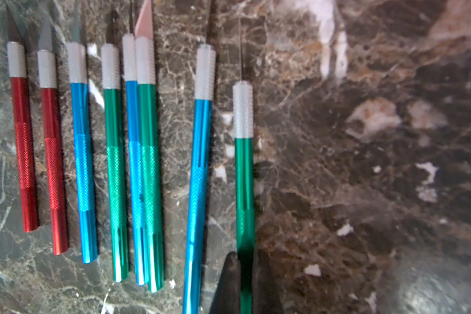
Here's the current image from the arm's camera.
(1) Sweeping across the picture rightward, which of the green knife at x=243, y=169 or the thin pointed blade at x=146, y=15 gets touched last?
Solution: the green knife
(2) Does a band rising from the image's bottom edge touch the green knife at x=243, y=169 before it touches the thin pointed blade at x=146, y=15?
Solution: yes
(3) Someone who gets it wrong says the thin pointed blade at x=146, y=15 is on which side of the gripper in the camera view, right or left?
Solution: right
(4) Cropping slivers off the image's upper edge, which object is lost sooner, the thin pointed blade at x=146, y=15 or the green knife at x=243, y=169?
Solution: the thin pointed blade
